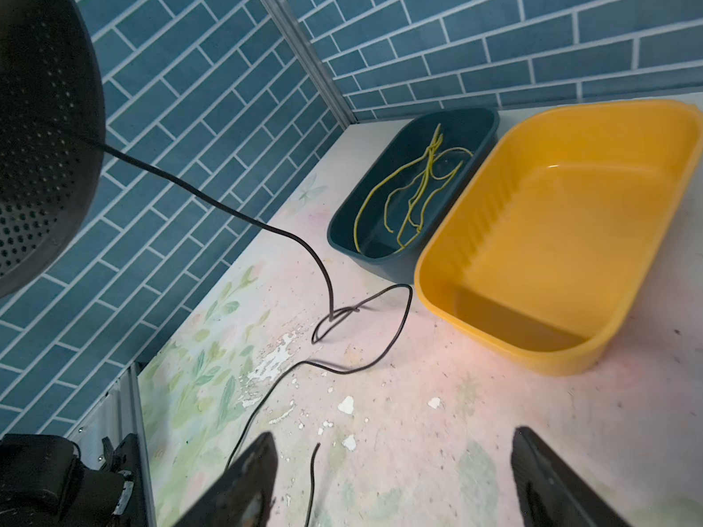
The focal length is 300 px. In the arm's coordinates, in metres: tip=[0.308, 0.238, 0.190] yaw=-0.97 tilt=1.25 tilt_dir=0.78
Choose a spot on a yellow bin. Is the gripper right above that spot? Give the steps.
Yellow bin: at (538, 256)
Where the gripper would land: (506, 510)
Gap right in the picture ≈ 0.084 m
Gap up in the picture ≈ 0.186 m
Picture right, in the arm's axes = (cos(yaw), sin(yaw)) = (cos(-0.97), sin(-0.97)) = (0.565, -0.825)
Picture up, in the arm's axes = (-sin(yaw), cos(yaw)) = (0.825, 0.565)
Move = gap right × picture right + gap up × picture up = 0.084 × (0.565, -0.825) + 0.186 × (0.825, 0.565) = (0.201, 0.036) m
New position = tip + move = (0.308, 0.238) + (0.201, 0.036) = (0.509, 0.274) m
Distance to move = √(0.201² + 0.036²) = 0.204 m
Lined up (within 0.02 m)? 0.204 ≥ 0.02, so no
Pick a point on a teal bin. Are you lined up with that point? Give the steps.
Teal bin: at (470, 125)
Where the gripper would land: (506, 510)
Gap right in the picture ≈ 0.068 m (as if seen from straight overhead; perspective puts the point's pixel left of the landing spot)
Gap up in the picture ≈ 0.391 m
Picture right, in the arm's axes = (cos(yaw), sin(yaw)) = (cos(-0.97), sin(-0.97)) = (0.565, -0.825)
Picture up, in the arm's axes = (-sin(yaw), cos(yaw)) = (0.825, 0.565)
Move = gap right × picture right + gap up × picture up = 0.068 × (0.565, -0.825) + 0.391 × (0.825, 0.565) = (0.361, 0.165) m
New position = tip + move = (0.308, 0.238) + (0.361, 0.165) = (0.669, 0.403) m
Distance to move = √(0.361² + 0.165²) = 0.397 m
Lined up (within 0.02 m)? 0.397 ≥ 0.02, so no
